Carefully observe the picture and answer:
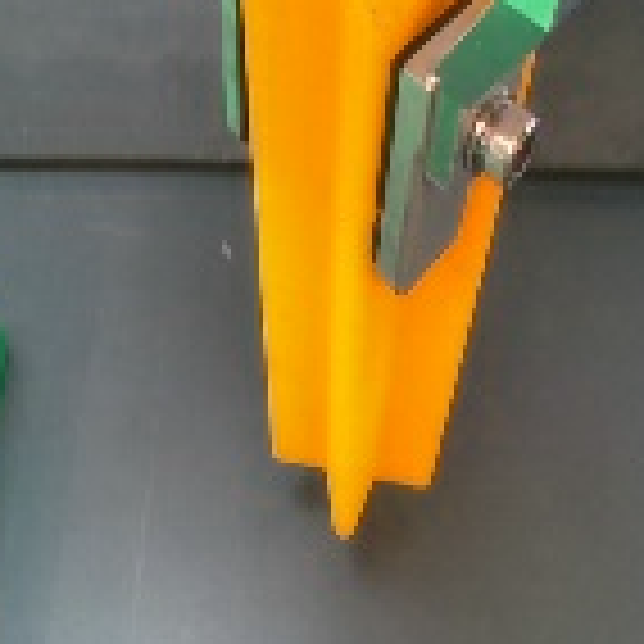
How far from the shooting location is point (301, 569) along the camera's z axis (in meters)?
0.253

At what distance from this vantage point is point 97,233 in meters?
0.321

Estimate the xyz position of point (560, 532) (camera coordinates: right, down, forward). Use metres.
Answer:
(0.086, 0.057, 0.259)

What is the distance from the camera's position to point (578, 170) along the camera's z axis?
13.04 inches

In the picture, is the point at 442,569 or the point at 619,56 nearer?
the point at 442,569

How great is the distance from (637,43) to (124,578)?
0.893ft

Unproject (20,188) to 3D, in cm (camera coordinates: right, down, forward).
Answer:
(-14.5, -4.8, 33.3)

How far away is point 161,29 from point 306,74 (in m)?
0.197

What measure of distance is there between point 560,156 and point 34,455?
0.248 metres

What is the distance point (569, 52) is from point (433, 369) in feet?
0.598

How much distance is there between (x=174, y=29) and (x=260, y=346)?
0.118 meters

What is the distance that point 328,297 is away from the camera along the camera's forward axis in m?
0.179

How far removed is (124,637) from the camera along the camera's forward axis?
9.51 inches

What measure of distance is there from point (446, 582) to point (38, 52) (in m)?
0.249

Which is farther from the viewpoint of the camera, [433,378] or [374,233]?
[433,378]

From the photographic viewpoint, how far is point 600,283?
12.14 inches

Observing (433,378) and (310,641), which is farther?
(310,641)

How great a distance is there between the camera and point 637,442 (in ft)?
0.904

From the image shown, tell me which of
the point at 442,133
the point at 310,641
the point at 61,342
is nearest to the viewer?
the point at 442,133

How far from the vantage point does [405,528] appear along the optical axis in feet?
0.853

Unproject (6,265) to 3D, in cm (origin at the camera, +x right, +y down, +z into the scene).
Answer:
(-14.2, -1.9, 31.3)

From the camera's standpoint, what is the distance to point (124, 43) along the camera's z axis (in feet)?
1.052

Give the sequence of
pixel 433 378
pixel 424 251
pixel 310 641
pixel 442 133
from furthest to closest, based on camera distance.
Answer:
1. pixel 310 641
2. pixel 433 378
3. pixel 424 251
4. pixel 442 133
